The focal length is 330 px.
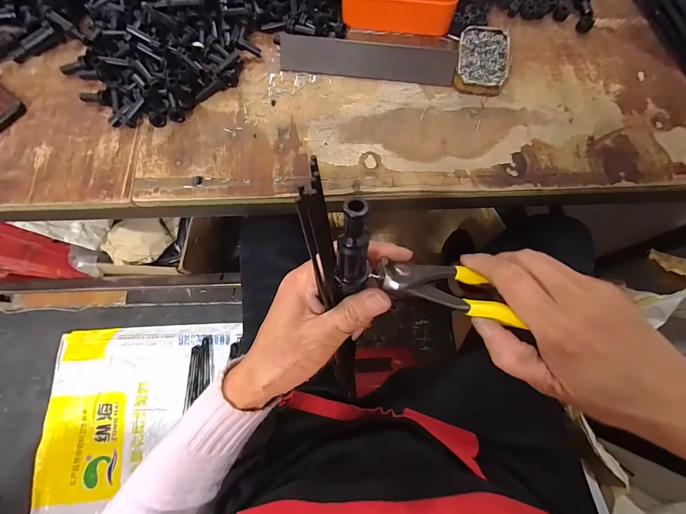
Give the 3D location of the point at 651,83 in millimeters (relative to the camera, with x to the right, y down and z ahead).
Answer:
(375, -211, 399)

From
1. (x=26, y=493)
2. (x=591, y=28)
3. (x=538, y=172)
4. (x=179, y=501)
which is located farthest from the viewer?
(x=26, y=493)

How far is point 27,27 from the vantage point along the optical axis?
16.41 inches

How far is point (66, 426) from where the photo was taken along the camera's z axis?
948 mm

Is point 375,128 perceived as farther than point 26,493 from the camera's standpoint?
No

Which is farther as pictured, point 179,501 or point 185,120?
point 185,120

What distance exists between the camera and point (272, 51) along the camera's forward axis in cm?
42.8

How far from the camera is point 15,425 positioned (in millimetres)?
980

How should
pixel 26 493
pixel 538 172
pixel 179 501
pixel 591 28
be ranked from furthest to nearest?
pixel 26 493, pixel 591 28, pixel 538 172, pixel 179 501

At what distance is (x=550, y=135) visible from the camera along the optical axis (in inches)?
15.47

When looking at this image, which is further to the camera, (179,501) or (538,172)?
(538,172)

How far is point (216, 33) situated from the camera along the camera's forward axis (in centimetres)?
42.8

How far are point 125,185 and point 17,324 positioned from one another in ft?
3.443

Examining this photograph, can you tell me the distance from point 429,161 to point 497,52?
0.543 ft

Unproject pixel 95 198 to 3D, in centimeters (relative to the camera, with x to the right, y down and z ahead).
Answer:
(-28.3, -6.7, 37.6)

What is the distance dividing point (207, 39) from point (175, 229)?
1.968ft

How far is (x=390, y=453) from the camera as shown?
371 mm

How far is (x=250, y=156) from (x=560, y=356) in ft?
1.176

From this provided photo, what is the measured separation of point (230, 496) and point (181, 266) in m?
0.619

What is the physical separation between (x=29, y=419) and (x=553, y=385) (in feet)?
4.579

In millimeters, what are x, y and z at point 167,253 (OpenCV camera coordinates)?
(-486, -10, 910)

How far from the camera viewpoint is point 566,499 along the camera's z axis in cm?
38.9

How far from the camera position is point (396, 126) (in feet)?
1.321
